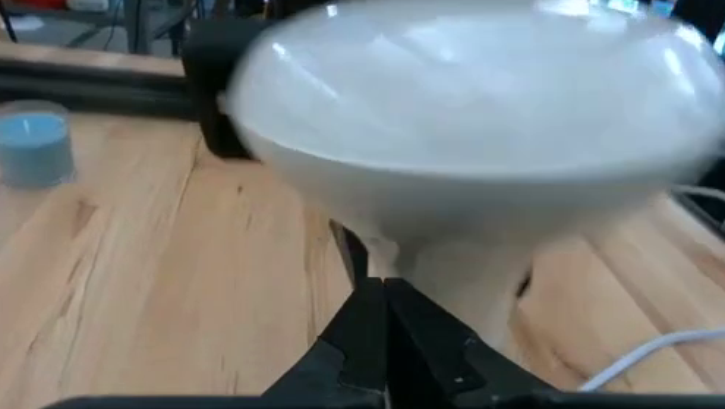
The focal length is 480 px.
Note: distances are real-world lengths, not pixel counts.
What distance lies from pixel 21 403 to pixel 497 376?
219 millimetres

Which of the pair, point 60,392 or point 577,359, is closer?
point 60,392

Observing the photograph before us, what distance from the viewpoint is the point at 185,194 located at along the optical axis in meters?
0.348

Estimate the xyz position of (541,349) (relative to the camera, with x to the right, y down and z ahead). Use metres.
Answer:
(0.102, 0.083, 0.273)

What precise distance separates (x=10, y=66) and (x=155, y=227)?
279 millimetres

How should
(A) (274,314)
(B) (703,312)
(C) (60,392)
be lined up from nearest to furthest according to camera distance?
(C) (60,392)
(A) (274,314)
(B) (703,312)

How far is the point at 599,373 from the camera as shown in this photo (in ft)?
0.867

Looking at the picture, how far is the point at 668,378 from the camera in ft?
0.882

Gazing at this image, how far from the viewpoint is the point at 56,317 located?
23.5 centimetres

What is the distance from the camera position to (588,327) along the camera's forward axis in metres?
0.295

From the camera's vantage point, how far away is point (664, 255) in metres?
0.382

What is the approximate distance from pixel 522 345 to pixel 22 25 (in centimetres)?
228.2

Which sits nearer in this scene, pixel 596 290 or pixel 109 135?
pixel 596 290

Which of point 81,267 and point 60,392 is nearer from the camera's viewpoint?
point 60,392

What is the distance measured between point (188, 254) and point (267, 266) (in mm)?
50

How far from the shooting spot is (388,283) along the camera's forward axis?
0.100 metres

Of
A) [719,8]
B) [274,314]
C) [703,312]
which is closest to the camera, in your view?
[274,314]

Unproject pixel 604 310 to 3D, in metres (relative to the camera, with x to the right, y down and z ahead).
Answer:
(0.158, 0.069, 0.312)

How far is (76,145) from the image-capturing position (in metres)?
0.382

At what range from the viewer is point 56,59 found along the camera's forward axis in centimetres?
50.8

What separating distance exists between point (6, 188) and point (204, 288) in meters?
0.175

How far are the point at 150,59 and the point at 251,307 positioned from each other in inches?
16.62

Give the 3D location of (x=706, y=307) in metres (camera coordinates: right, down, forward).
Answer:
(0.238, 0.071, 0.332)
